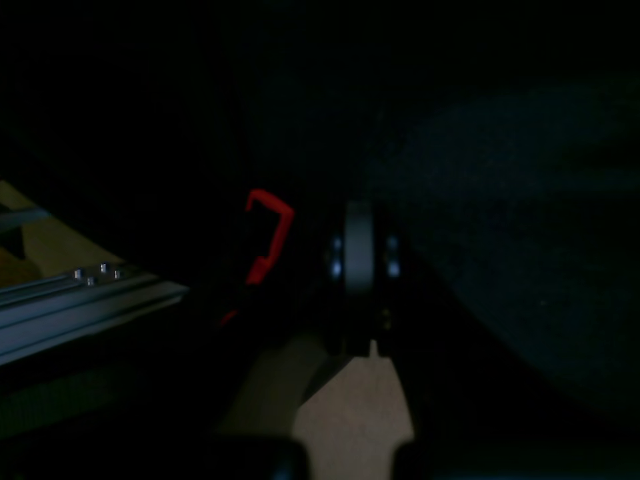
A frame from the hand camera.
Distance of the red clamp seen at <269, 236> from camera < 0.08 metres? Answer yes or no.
No.
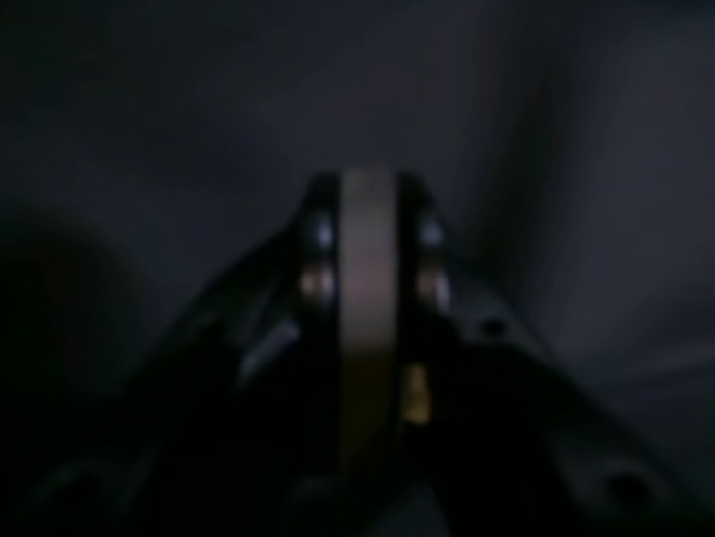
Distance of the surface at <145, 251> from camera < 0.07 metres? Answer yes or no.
No.
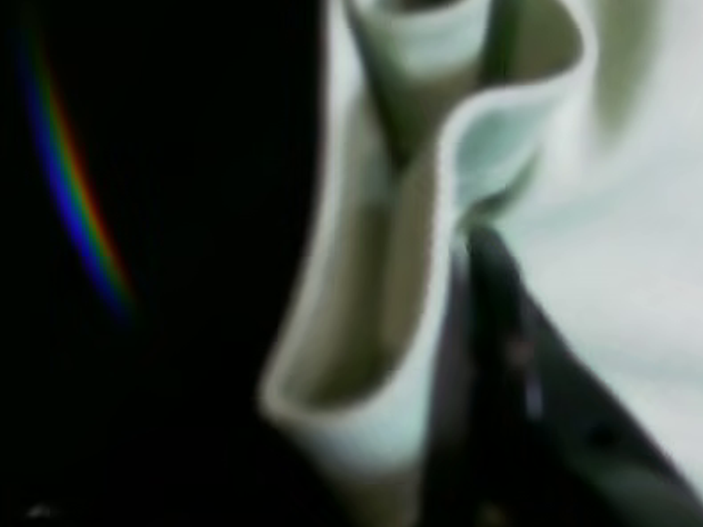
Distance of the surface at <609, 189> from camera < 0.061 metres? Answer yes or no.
No.
